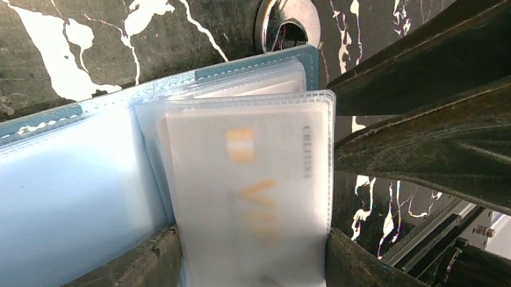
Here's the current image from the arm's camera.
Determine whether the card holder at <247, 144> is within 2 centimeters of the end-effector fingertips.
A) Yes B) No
B
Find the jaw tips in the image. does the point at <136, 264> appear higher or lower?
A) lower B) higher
A
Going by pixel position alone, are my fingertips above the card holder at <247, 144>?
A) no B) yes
A
